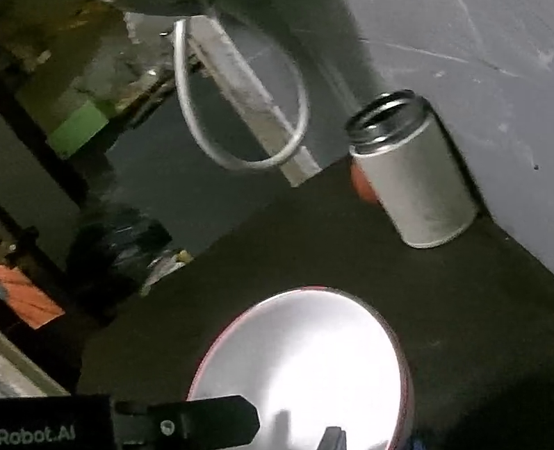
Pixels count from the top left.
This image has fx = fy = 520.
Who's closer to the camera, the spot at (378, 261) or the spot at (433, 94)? That's the spot at (433, 94).
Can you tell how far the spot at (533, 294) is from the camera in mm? It's roughly 281 millimetres from the lens.
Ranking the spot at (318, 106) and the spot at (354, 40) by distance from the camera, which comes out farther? The spot at (318, 106), I'd say.
